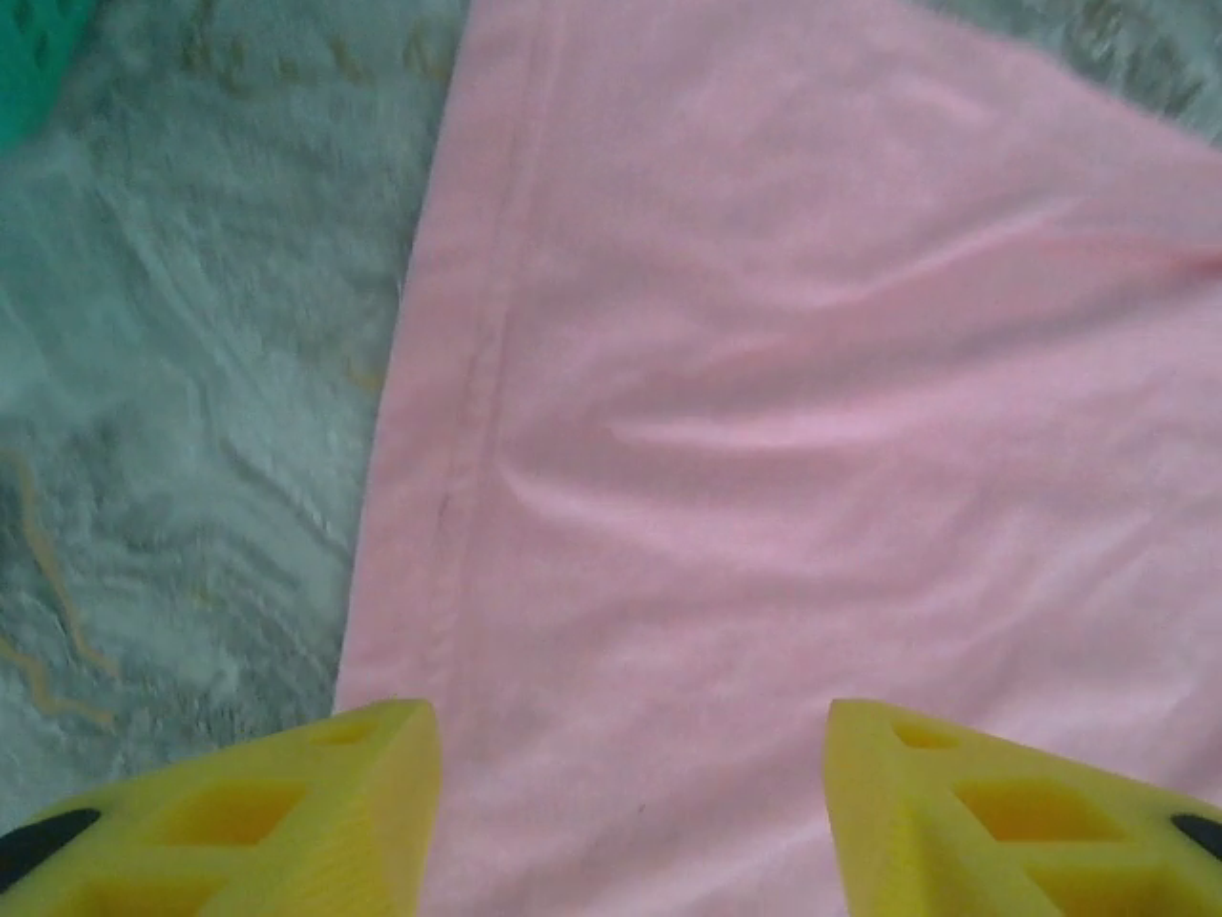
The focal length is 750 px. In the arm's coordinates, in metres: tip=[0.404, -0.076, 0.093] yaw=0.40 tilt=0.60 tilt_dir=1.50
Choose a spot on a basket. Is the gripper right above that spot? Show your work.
Basket: pixel (48, 33)
Spot straight below the gripper: (527, 645)
Error right in the image: about -0.093 m
Error up in the image: about 0.119 m
Image right, in the arm's axes = (cos(yaw), sin(yaw)) = (cos(0.40), sin(0.40)) = (0.921, 0.389)
Image up, in the arm's axes = (-sin(yaw), cos(yaw)) = (-0.389, 0.921)
Move = error right * image right + error up * image up = -0.093 * (0.921, 0.389) + 0.119 * (-0.389, 0.921) = (-0.132, 0.073) m
Goal = tip + move = (0.404, -0.076) + (-0.132, 0.073) = (0.272, -0.003) m
Length of the move = sqrt((-0.132)^2 + 0.073^2) = 0.151 m
Lined up (within 0.02 m)? 0.151 >= 0.02, so no
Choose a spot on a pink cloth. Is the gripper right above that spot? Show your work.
Pink cloth: pixel (804, 390)
Spot straight below the gripper: (527, 645)
Error right in the image: about 0.070 m
Error up in the image: about 0.060 m
Image right, in the arm's axes = (cos(yaw), sin(yaw)) = (cos(0.40), sin(0.40)) = (0.921, 0.389)
Image up, in the arm's axes = (-sin(yaw), cos(yaw)) = (-0.389, 0.921)
Move = error right * image right + error up * image up = 0.070 * (0.921, 0.389) + 0.060 * (-0.389, 0.921) = (0.041, 0.082) m
Goal = tip + move = (0.404, -0.076) + (0.041, 0.082) = (0.445, 0.006) m
Length of the move = sqrt(0.041^2 + 0.082^2) = 0.092 m
Lined up (within 0.02 m)? 0.092 >= 0.02, so no
